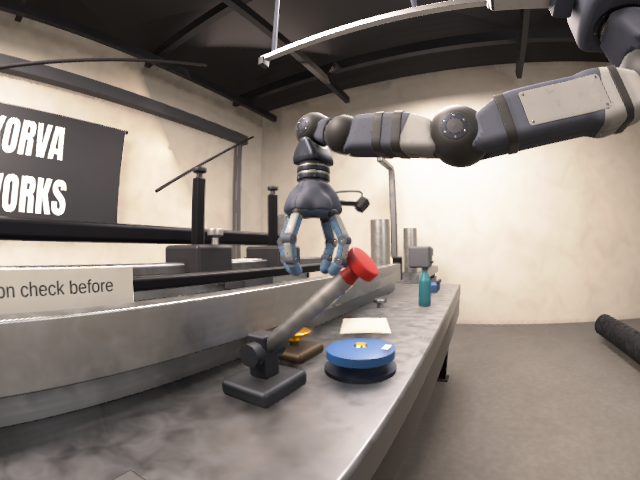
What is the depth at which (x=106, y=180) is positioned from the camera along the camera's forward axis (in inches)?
125.70

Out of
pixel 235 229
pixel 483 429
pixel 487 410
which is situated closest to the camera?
pixel 483 429

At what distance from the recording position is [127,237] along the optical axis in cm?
122.9

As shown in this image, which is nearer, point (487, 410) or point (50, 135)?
point (487, 410)

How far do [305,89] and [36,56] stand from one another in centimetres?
457.8

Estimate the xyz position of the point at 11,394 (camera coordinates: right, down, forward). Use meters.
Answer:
(-0.495, 0.248, 0.268)

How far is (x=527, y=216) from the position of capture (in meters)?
3.843

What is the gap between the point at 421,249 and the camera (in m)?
3.798

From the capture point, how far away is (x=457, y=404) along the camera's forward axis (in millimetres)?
1916

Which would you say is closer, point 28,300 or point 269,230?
point 28,300

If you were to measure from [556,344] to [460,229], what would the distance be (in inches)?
87.97

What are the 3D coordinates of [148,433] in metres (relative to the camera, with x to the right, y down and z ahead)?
(-0.298, 0.336, 0.403)

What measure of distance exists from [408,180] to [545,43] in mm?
3284

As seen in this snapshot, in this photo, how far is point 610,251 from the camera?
10.288ft

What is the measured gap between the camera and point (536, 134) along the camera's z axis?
12.36 inches

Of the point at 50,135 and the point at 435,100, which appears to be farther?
the point at 435,100

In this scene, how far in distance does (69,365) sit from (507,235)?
4852 mm

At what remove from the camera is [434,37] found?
3.571 meters

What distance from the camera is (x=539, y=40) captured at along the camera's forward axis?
9.242ft

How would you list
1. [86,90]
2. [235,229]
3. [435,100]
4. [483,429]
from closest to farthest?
[483,429]
[86,90]
[435,100]
[235,229]

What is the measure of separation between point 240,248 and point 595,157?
246.17 inches

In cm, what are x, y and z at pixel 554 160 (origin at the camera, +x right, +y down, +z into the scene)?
(354.3, -120.1, 360.6)

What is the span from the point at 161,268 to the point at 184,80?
4597 mm
